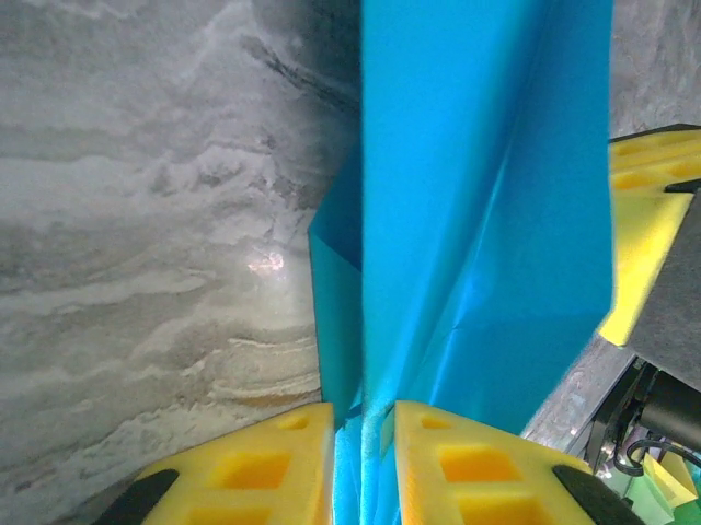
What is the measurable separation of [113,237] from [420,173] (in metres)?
0.049

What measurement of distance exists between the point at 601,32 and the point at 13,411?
11.5cm

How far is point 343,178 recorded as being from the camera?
0.250 ft

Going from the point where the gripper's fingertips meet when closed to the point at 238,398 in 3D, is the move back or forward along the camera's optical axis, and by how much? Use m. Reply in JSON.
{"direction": "back", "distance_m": 0.018}

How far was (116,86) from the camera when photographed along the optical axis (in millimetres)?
48

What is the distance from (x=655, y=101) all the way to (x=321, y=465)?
0.220m

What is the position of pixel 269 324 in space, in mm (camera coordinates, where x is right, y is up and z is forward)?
(-15, -11, 75)

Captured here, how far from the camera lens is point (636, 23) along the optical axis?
5.96 inches

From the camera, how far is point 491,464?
7.0cm

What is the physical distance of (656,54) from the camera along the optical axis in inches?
6.93

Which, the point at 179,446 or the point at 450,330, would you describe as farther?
the point at 450,330

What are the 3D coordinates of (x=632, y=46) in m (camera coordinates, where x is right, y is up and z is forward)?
(0.101, 0.079, 0.155)

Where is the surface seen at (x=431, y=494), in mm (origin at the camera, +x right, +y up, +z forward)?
(10, -31, 57)

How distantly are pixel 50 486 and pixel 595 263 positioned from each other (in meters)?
0.100

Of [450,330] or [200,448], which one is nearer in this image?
[200,448]

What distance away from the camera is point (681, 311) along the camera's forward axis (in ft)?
0.294

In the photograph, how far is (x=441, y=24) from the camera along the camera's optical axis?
0.068 metres

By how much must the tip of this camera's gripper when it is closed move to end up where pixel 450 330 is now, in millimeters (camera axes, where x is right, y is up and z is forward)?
(21, 19, 9)

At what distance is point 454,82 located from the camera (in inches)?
2.91

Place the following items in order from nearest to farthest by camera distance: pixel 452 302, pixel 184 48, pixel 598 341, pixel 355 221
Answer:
pixel 184 48 < pixel 355 221 < pixel 452 302 < pixel 598 341

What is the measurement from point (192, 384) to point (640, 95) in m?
0.202

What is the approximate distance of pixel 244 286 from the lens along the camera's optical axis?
0.226ft

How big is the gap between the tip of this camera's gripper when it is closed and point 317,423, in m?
0.017

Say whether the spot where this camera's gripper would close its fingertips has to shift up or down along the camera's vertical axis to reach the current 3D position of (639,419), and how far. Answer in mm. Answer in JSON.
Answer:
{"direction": "down", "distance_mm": 103}

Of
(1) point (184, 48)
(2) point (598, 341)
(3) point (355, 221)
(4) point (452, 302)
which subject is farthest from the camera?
(2) point (598, 341)

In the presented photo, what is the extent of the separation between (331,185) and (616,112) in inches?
5.63
